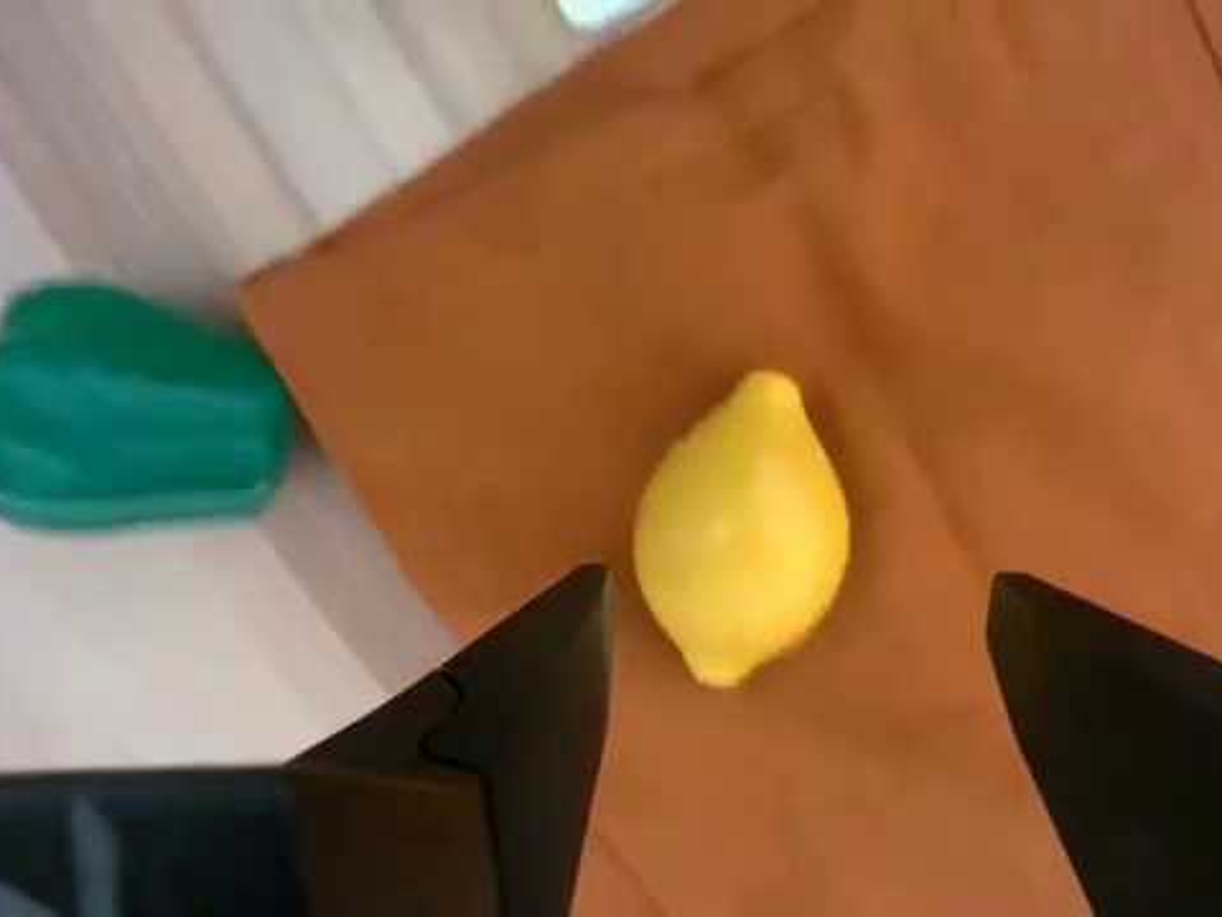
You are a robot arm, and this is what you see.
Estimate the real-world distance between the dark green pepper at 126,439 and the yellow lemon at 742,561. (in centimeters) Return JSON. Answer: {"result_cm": 12}
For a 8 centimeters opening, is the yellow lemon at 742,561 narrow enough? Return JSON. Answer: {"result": true}
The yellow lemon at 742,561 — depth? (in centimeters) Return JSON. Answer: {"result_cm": 16}
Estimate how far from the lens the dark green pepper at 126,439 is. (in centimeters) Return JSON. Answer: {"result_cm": 15}
